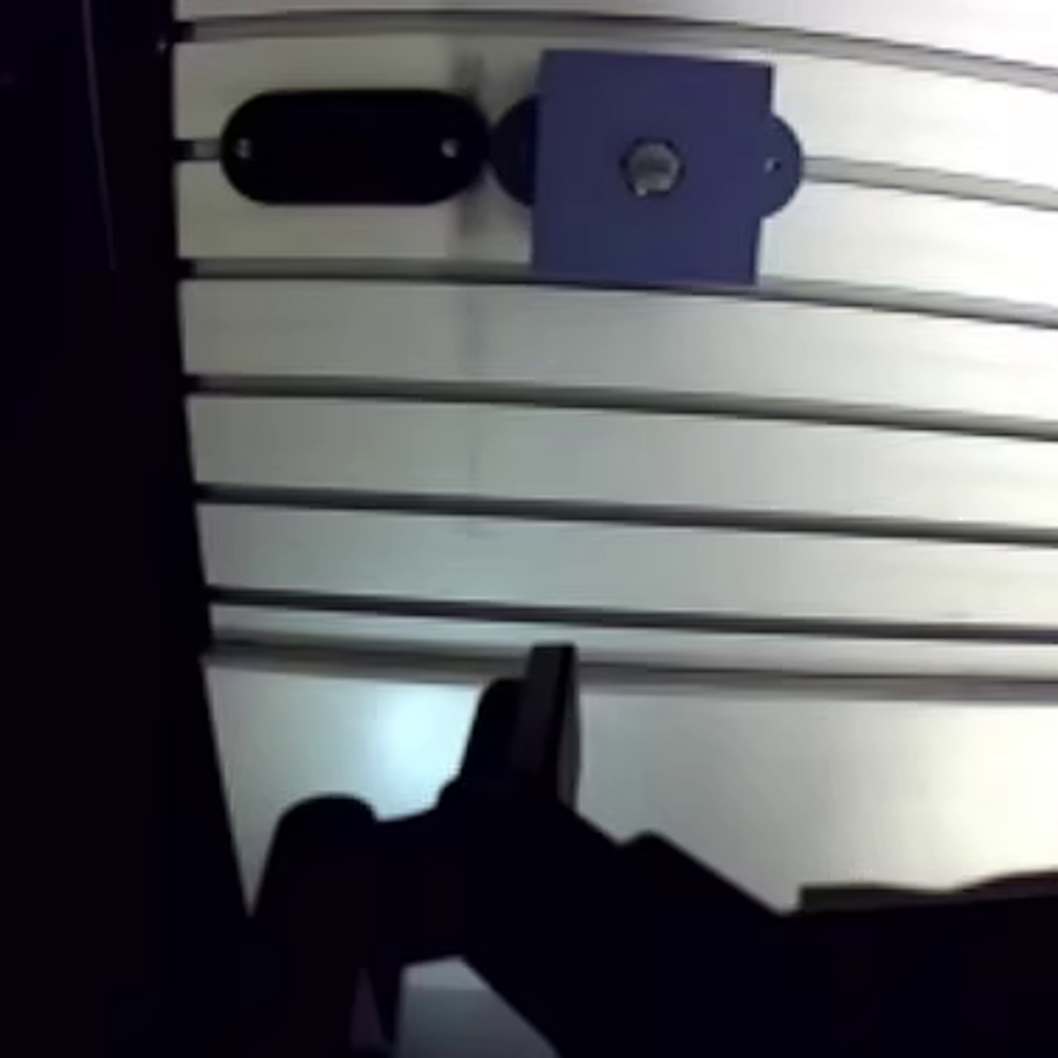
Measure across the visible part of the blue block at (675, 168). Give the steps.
True size ≈ 11.6 cm
Edges: (492, 162), (799, 173)
Size in pixels = sqrt((799 - 492)^2 + (173 - 162)^2) = 307 px
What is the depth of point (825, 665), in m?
0.490
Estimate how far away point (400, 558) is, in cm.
46.3
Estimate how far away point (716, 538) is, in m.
0.462
